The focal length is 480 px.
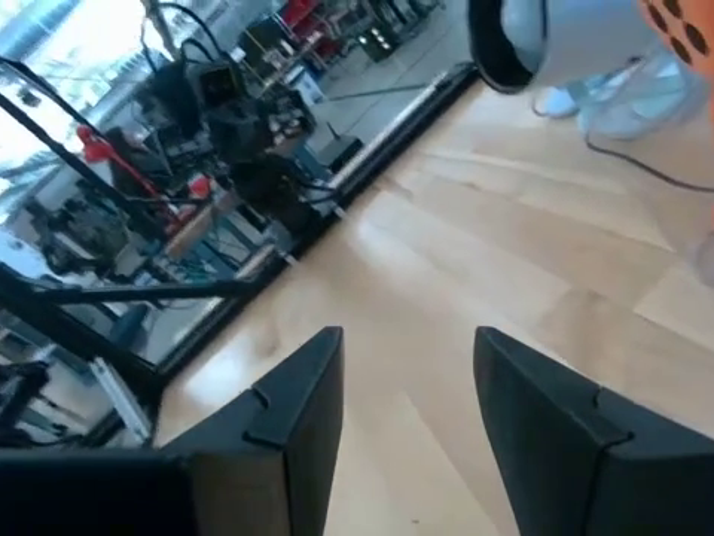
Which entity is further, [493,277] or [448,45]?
[448,45]

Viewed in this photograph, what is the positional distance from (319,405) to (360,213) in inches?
26.25

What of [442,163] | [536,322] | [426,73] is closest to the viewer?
[536,322]

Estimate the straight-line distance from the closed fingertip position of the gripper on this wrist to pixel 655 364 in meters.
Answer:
0.207

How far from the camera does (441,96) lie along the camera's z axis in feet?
2.584

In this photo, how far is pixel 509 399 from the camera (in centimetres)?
8.6

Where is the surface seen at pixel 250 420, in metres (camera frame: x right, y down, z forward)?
(-0.014, 0.020, 0.064)

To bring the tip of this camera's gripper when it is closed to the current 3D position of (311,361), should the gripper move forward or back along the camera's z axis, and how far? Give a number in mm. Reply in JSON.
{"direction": "back", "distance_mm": 23}

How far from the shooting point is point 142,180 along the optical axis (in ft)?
7.313

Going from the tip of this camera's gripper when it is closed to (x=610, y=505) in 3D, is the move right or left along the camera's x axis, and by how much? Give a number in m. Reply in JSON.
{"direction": "right", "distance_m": 0.018}

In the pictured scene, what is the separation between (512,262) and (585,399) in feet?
1.108

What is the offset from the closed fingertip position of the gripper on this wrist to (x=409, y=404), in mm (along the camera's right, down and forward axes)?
(27, 84, 255)

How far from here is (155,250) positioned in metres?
2.233

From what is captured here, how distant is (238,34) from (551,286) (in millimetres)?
5511

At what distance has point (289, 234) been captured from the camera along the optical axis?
80.2 centimetres

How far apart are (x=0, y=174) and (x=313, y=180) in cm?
462.3

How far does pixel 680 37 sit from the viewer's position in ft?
0.730

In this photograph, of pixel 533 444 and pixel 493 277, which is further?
pixel 493 277

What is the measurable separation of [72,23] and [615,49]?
16.303 ft

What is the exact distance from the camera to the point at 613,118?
0.415 metres

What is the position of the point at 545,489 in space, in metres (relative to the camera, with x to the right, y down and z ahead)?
(0.029, 0.034, 0.073)

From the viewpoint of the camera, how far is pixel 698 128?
1.146 ft

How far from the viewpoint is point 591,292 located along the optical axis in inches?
12.41

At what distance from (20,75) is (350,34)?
3.898 meters

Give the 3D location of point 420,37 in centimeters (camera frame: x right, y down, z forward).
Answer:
(70.7, -255.1, 531.8)

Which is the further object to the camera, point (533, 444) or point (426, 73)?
point (426, 73)

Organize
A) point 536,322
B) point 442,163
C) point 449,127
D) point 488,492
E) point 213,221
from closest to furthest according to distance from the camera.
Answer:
point 488,492
point 536,322
point 442,163
point 449,127
point 213,221
